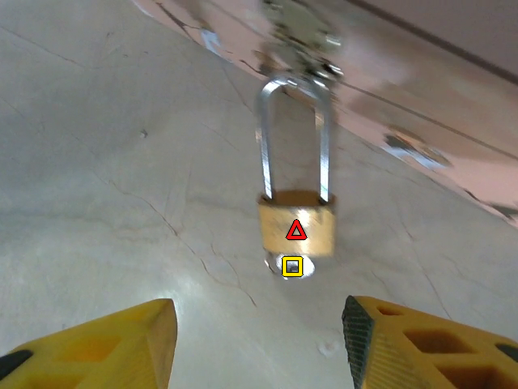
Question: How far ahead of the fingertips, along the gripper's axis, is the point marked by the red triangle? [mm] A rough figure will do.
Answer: 34

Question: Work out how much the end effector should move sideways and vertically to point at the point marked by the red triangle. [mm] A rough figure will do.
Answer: 14 right, 8 up

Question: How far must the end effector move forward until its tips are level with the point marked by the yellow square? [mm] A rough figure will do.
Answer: 45

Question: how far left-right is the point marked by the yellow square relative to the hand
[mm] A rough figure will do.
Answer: 15 right

